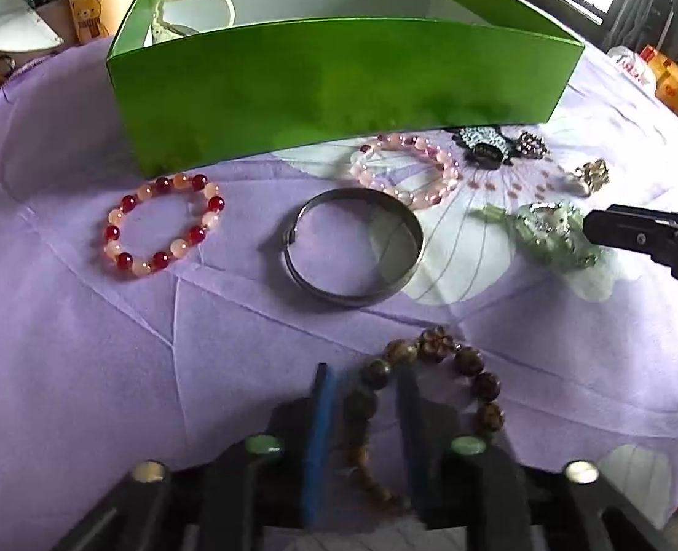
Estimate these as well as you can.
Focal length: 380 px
which of point (198, 502) and point (612, 130) does the camera see from farther away
Answer in JSON.
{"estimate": "point (612, 130)"}
Estimate depth: point (453, 372). (Unit: mm) Answer in JSON.
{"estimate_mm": 137}
How far off is point (471, 348) from whoever took this picture? (Unit: mm) Answer in JSON.
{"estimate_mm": 139}
what depth is point (555, 11) at
(Unit: mm) Answer in JSON.
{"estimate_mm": 1905}
What's the camera's distance to point (666, 210)? (Unit: mm) Answer in JSON.
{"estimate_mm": 210}
Can you tell how far point (313, 15) is from the camera? (Unit: mm) Answer in JSON.
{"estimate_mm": 299}
how far away is point (471, 348) from point (313, 15)
(Unit: mm) Answer in JSON.
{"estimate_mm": 328}
